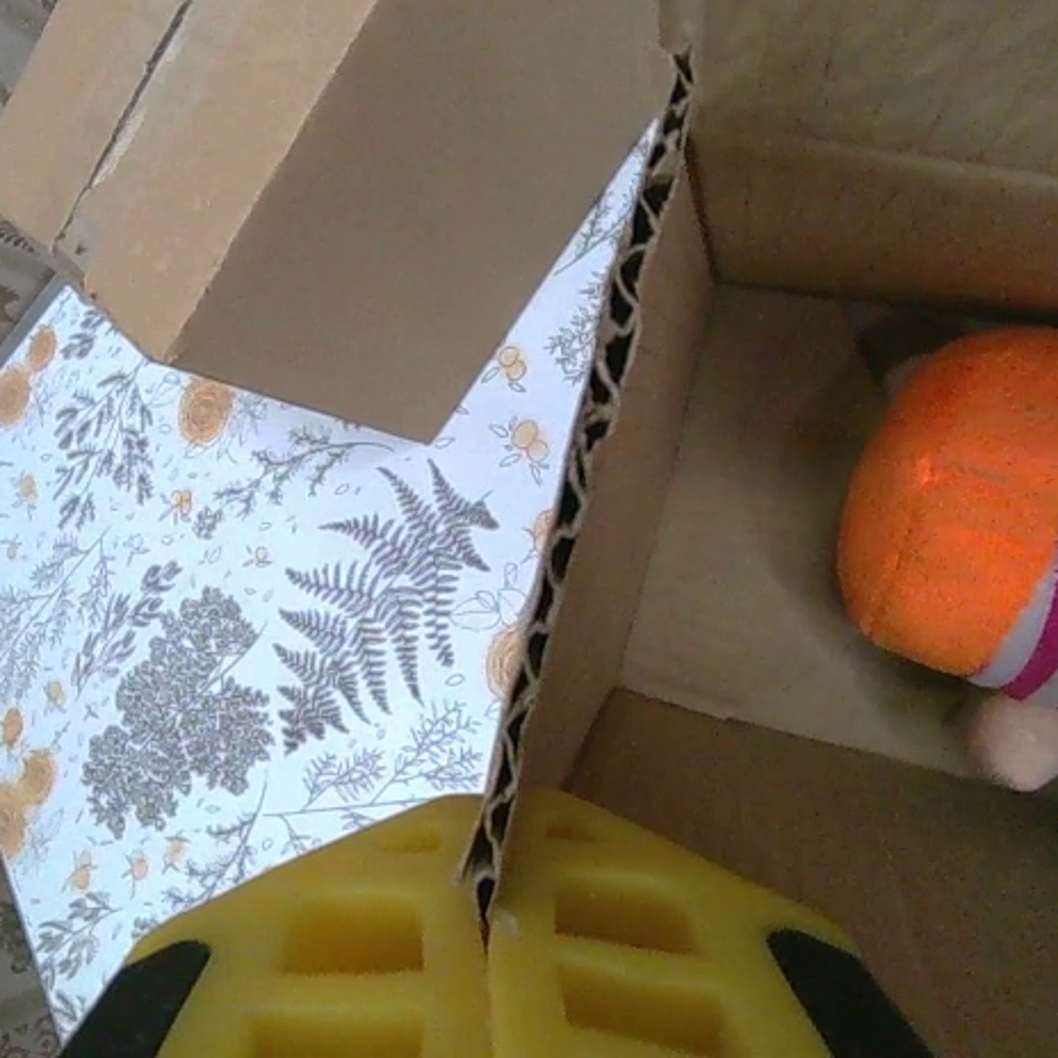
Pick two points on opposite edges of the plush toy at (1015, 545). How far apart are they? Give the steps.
Real size ≈ 10.9 cm
Opposite edges: (1015, 329), (1015, 785)
Size in the image = 785 - 329 = 456 px
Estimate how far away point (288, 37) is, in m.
0.257
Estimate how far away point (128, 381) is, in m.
0.524
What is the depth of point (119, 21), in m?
0.294
